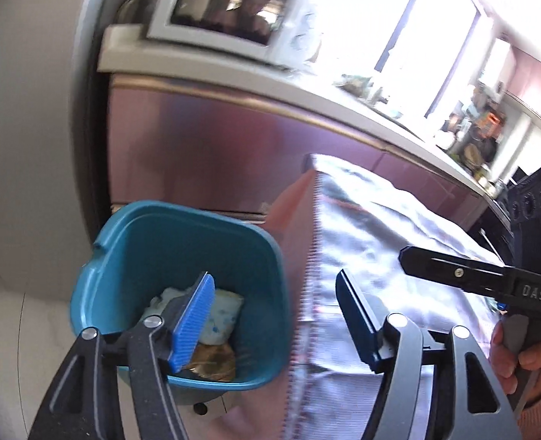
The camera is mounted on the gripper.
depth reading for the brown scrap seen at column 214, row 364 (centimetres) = 25
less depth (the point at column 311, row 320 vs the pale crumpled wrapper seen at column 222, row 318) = point at column 311, row 320
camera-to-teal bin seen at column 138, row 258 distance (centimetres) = 26
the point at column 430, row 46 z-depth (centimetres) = 100
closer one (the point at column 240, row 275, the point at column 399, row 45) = point at column 240, row 275
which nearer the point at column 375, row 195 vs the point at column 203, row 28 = point at column 375, row 195
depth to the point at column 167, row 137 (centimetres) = 43
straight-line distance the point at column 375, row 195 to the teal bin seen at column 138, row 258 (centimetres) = 35
